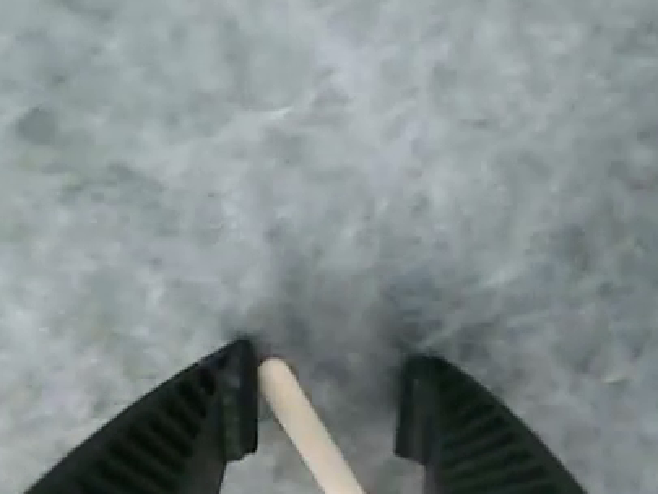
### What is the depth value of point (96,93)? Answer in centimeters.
11 cm

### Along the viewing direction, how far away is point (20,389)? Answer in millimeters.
123 mm

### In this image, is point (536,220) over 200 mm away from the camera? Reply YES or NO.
NO

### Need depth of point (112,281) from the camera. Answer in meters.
0.12 m

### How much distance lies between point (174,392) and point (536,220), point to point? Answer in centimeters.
6 cm

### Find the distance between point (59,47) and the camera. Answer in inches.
4 in

